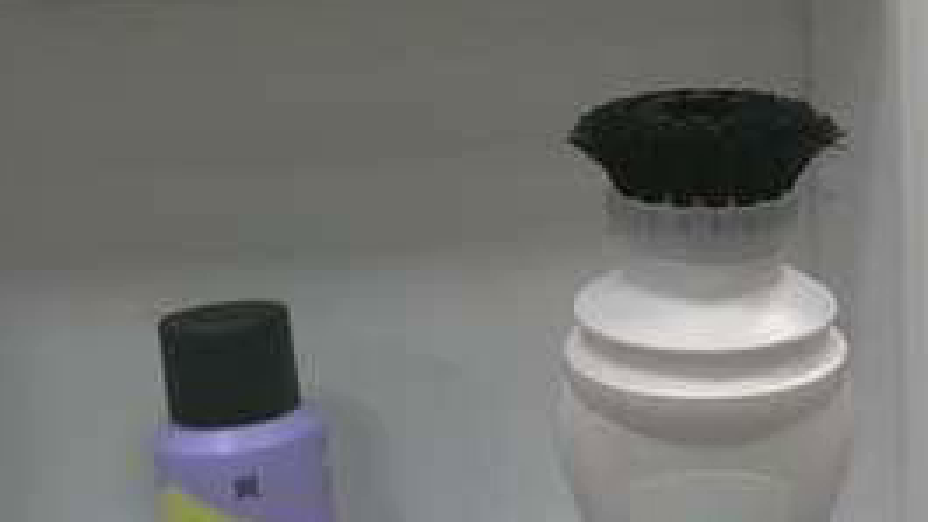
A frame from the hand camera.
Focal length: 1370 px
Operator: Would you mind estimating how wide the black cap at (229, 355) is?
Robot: 0.027m
